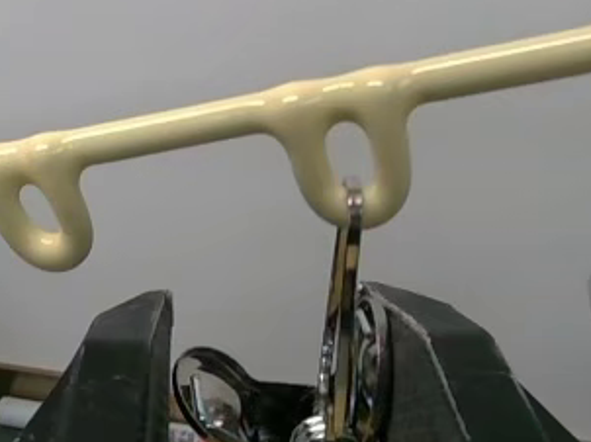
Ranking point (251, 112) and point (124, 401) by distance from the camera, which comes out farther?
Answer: Probably point (251, 112).
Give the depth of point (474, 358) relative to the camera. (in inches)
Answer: That's 3.2 in.
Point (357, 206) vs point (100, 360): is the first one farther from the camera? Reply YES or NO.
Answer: YES
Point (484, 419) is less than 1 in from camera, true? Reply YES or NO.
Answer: NO
